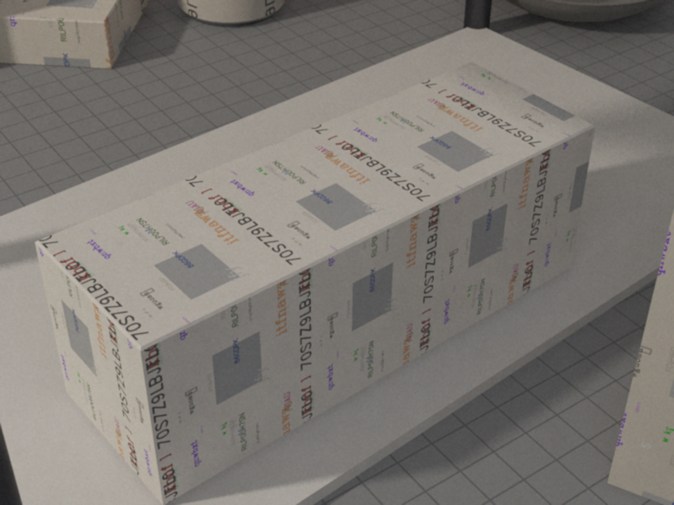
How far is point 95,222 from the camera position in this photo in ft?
1.164

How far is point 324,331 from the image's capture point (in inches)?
14.14

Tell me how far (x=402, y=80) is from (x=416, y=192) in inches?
8.68

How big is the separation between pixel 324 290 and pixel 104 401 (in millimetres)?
82

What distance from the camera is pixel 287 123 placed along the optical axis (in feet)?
1.778

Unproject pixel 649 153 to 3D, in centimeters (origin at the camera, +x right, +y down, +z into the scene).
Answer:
(15.2, -4.8, 52.0)

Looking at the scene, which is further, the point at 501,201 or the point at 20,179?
the point at 20,179

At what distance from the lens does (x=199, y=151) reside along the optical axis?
0.521m

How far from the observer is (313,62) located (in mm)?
606

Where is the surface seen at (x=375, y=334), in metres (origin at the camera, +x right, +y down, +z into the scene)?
(0.014, 0.029, 0.380)

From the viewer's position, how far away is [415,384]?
0.395 metres

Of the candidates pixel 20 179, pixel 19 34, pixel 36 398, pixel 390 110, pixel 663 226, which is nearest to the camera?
pixel 36 398

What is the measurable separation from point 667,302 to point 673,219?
0.029 metres

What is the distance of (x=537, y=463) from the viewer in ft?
1.222

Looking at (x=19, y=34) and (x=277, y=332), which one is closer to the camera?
(x=277, y=332)

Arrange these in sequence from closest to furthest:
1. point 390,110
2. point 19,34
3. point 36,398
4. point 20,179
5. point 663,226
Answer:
1. point 36,398
2. point 390,110
3. point 663,226
4. point 20,179
5. point 19,34

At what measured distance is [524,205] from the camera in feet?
1.317

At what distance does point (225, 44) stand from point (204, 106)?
7.2cm

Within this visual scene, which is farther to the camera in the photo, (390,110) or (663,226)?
(663,226)

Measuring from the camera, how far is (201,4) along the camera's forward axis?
63.2 centimetres

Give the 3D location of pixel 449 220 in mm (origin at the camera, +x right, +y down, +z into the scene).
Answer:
(39, -11, 375)

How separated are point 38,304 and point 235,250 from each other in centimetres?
12.4

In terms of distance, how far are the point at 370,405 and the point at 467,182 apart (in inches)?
3.44
